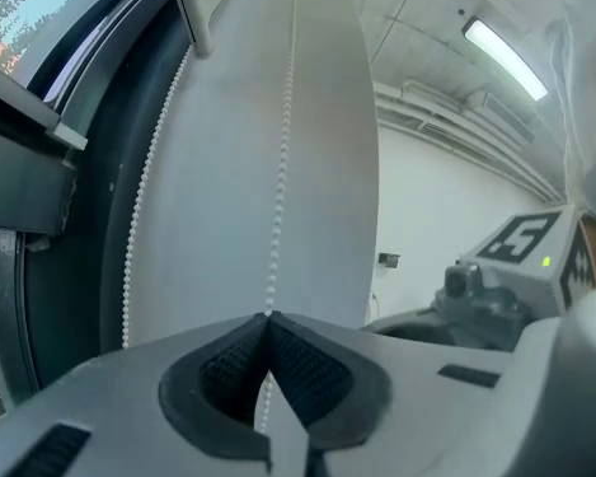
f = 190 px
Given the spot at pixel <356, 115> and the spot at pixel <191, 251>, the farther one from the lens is the spot at pixel <356, 115>.
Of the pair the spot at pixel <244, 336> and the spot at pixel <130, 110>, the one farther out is the spot at pixel <130, 110>.
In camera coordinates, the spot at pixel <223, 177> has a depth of sixteen centimetres.
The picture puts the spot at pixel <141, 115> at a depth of twelve centimetres.
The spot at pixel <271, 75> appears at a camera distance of seventeen centimetres.
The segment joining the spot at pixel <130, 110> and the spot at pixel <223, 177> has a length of eleven centimetres.
